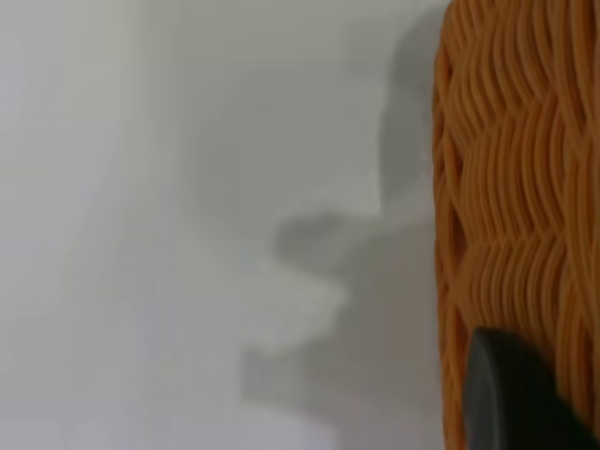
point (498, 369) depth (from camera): 4.2 inches
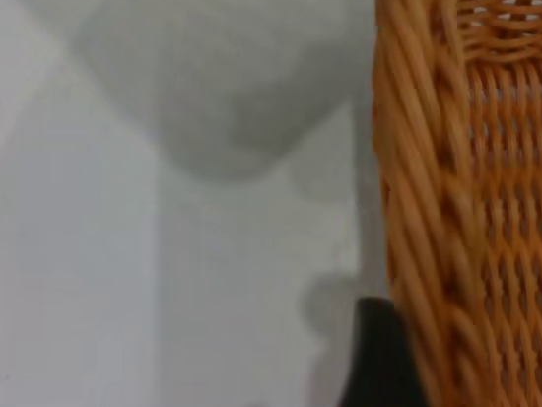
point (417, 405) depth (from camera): 3.5 inches
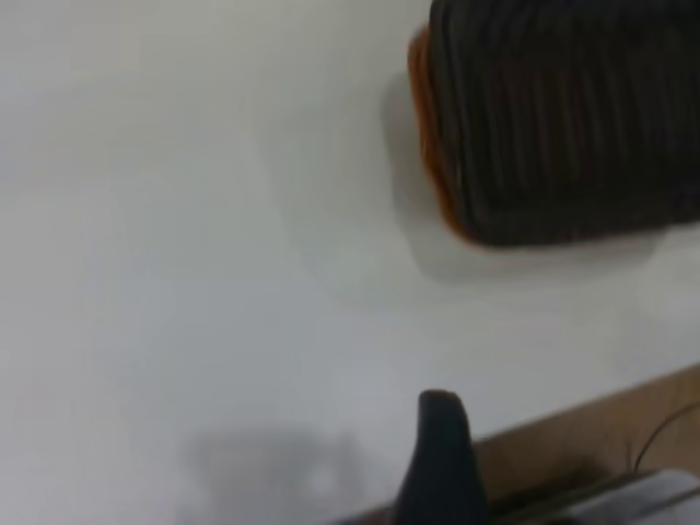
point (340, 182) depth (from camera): 23.8 inches
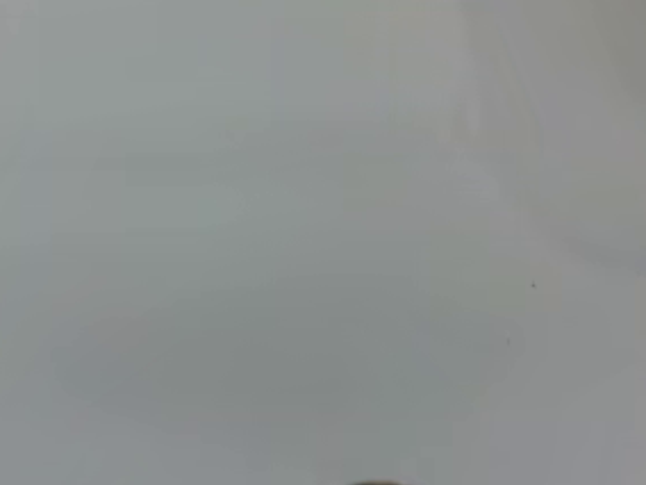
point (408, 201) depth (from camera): 21.3 inches
